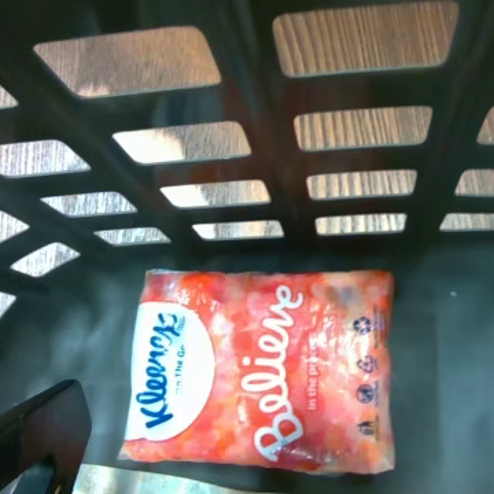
| the bag located at column 260, row 372 forward distance from tips along the gripper's axis (millimeters) | 19 |
| the bag located at column 260, row 372 offset left or right of the jaws (millimeters; count left as positive) | +13 |
